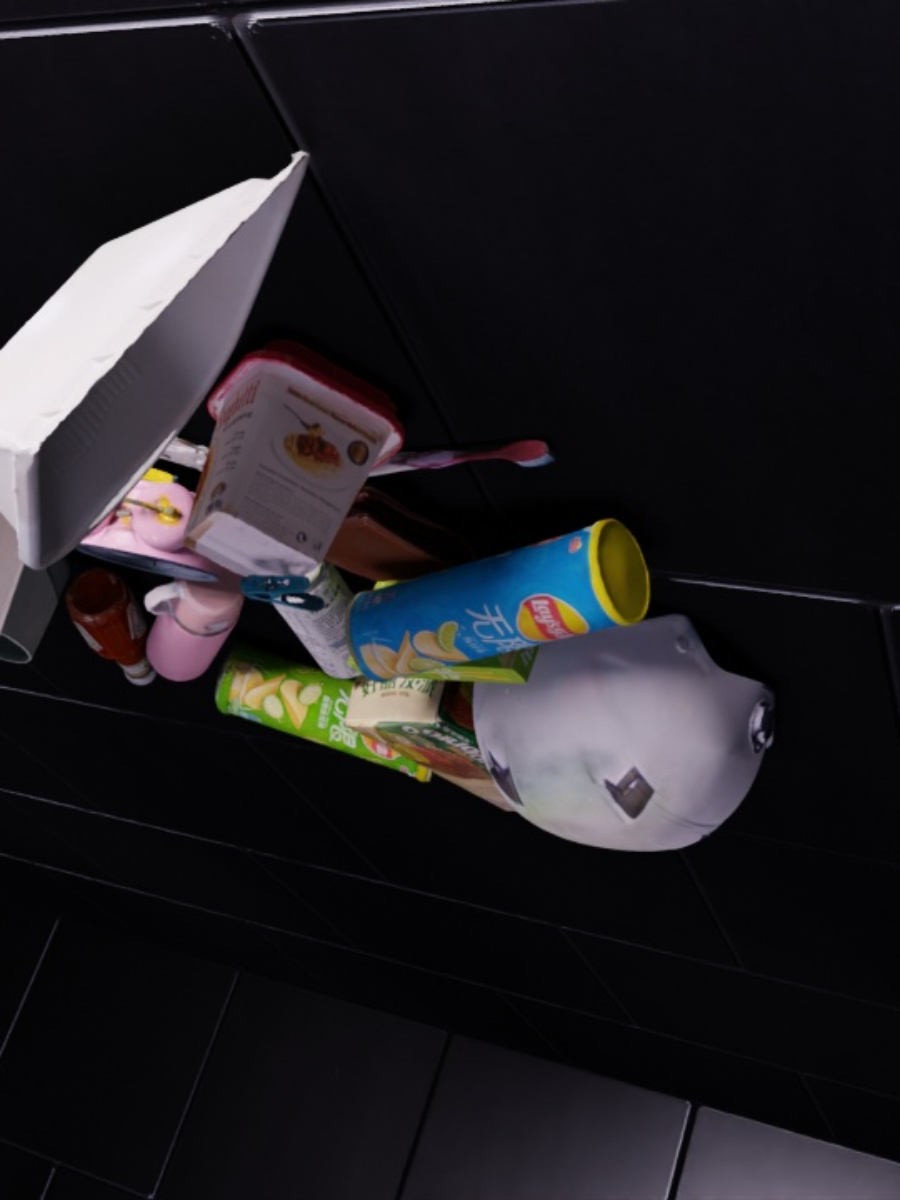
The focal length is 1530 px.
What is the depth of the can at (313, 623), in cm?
125.1
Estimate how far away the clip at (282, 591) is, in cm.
97.1
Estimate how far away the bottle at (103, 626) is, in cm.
148.9
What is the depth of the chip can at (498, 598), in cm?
105.9
